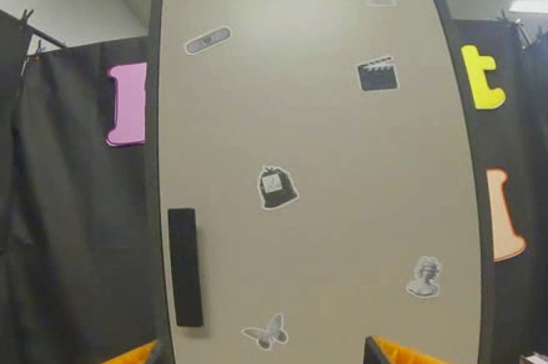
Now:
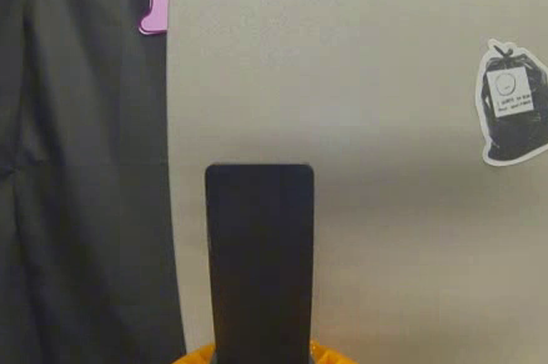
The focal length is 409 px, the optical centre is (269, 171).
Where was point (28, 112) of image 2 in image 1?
[17, 204]
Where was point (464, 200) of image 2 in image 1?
[259, 216]
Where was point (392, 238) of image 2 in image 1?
[231, 232]
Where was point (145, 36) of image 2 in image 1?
[111, 147]
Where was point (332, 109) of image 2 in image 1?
[205, 186]
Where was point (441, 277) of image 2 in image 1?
[254, 248]
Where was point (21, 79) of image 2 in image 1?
[11, 175]
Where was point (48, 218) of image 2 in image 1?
[34, 291]
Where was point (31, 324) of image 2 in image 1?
out of view
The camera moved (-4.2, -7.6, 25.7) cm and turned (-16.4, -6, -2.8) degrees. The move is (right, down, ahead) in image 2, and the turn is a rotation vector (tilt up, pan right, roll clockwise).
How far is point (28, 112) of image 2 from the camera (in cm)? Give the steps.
In image 1: (17, 204)
Lens distortion: too large to triangulate
Depth by eye ≈ 98.7 cm
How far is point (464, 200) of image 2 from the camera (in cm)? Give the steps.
In image 1: (259, 216)
Lens distortion: too large to triangulate
Depth by eye ≈ 14.4 cm
